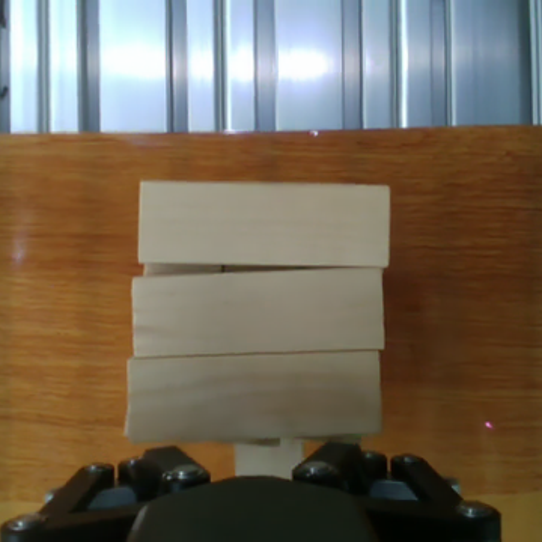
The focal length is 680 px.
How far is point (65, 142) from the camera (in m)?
0.303
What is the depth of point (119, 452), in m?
0.300
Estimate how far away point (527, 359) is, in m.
0.302
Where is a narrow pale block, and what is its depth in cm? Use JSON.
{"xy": [210, 223], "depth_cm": 20.3}
